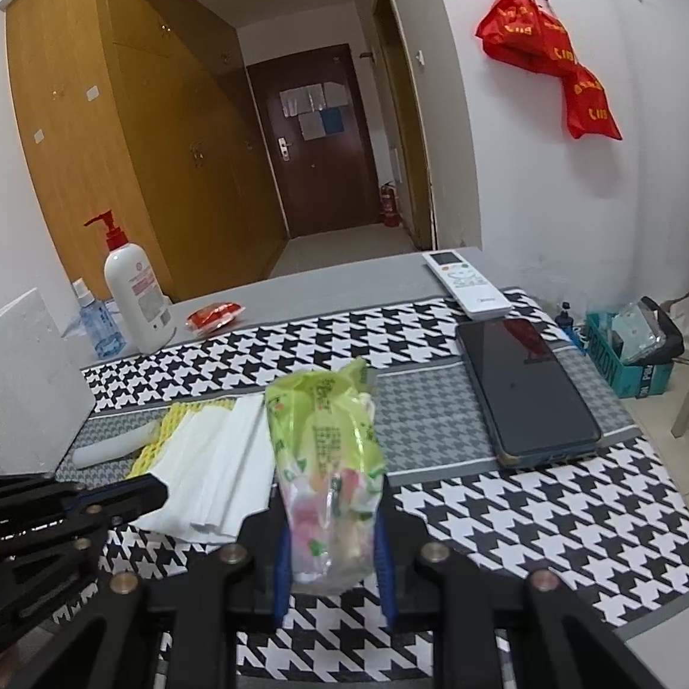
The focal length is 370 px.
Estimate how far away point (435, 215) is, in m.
1.835
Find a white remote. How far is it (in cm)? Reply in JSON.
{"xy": [482, 301], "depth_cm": 34.0}
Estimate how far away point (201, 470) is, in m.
0.241
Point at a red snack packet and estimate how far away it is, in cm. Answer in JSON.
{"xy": [211, 317], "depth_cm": 42.9}
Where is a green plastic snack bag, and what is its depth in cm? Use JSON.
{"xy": [330, 463], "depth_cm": 10.9}
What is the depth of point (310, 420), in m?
0.117
